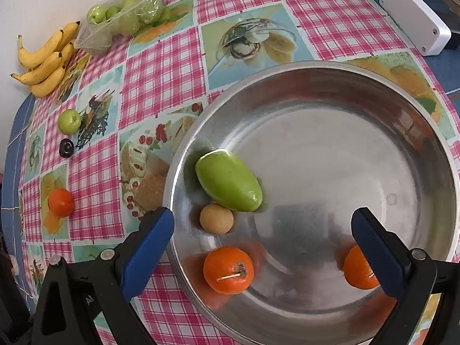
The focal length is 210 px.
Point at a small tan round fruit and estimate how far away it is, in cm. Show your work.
Position in the image: (216, 219)
Endpoints: (199, 213), (232, 227)
Apparent span = √((232 - 199)² + (227 - 213)²) = 36 px
True span ≈ 2.7 cm
Depth = focal length · true span / apparent span = 210 · 2.7 / 36 = 15.8 cm
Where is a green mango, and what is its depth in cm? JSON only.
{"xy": [229, 181], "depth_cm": 14.7}
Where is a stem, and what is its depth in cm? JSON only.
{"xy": [232, 276], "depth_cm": 12.0}
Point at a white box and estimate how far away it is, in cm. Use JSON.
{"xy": [414, 17], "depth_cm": 17.7}
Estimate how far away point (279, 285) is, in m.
0.146
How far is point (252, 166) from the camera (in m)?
0.181
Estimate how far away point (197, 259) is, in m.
0.146
